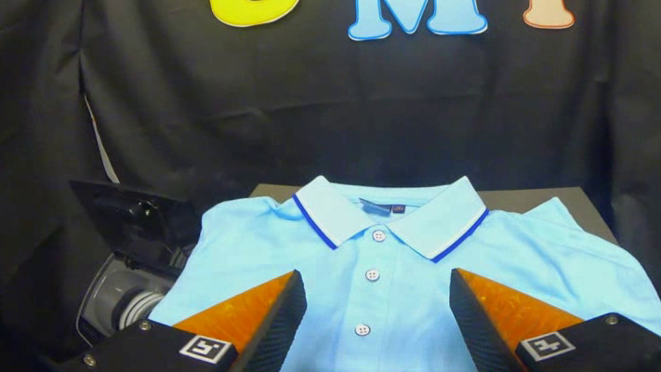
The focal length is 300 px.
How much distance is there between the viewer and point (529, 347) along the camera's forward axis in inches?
2.53

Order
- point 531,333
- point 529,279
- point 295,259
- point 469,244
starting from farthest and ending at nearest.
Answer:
1. point 295,259
2. point 469,244
3. point 529,279
4. point 531,333

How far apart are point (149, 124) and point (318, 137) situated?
1.806ft

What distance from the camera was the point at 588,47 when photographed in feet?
1.704

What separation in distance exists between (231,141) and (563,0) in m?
1.063

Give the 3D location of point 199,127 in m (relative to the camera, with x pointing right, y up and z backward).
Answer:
(-0.406, 0.187, -0.855)

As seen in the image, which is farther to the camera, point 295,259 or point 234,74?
point 234,74

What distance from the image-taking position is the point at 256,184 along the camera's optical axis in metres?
0.957

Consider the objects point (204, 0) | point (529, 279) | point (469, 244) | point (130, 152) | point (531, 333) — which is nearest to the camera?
point (531, 333)

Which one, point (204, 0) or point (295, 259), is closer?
point (295, 259)

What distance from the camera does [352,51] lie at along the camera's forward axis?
0.710m

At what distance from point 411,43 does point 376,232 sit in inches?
25.32

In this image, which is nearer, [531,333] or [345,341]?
[531,333]

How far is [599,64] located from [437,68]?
484 millimetres

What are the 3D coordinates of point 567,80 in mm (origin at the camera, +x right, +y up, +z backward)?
(639, 318, -597)

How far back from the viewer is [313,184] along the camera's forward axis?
0.966 feet

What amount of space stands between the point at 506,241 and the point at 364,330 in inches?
4.75

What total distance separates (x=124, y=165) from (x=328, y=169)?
713mm

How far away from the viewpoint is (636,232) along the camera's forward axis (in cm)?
47.2

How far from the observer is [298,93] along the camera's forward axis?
2.602ft

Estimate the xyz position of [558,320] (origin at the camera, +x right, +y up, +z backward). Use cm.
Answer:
(8.0, -6.2, -8.0)

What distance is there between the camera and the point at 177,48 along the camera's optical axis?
2.397 ft

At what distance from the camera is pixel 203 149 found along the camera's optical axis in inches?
35.11
